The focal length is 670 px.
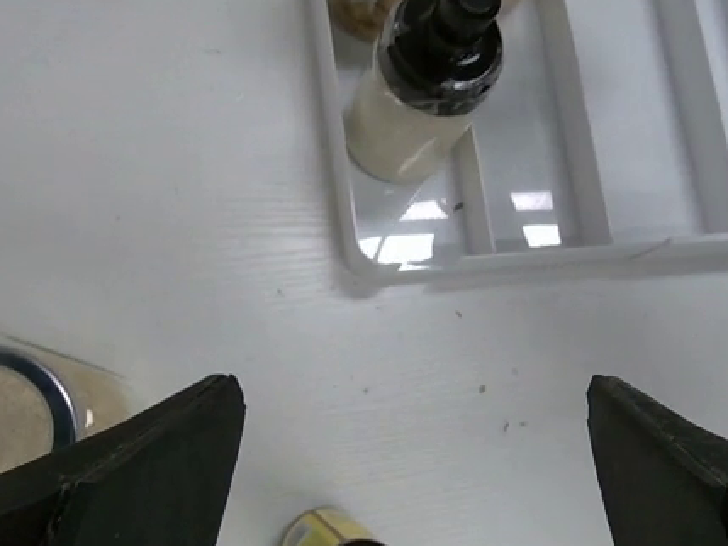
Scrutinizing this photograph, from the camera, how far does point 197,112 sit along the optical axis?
39.4 cm

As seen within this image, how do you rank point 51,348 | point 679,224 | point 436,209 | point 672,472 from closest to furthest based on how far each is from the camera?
point 672,472
point 51,348
point 436,209
point 679,224

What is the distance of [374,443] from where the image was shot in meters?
0.369

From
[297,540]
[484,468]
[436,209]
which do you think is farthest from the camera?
[436,209]

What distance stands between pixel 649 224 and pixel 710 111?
93mm

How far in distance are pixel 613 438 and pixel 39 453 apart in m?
0.209

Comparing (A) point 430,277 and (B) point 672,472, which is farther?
(A) point 430,277

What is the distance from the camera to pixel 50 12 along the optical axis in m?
0.391

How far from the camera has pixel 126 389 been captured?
35.2 centimetres

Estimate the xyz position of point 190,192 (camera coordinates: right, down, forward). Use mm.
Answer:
(-94, -44, 383)

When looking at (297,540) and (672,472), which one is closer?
(672,472)

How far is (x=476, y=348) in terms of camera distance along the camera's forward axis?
39.4 centimetres

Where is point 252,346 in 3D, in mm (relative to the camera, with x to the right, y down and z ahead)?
(-60, 41, 369)

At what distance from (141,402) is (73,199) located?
0.371 ft

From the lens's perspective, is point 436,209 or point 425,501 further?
point 436,209

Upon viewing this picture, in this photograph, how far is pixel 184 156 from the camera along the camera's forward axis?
387 mm

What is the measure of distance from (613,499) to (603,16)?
0.435 metres

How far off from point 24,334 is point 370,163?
20.2 centimetres

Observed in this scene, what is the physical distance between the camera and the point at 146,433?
10.8 centimetres

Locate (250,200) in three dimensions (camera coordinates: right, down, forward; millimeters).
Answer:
(-63, -40, 388)

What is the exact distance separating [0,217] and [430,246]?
0.228 m

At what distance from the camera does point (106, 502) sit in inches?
3.59

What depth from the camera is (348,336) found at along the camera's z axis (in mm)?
381
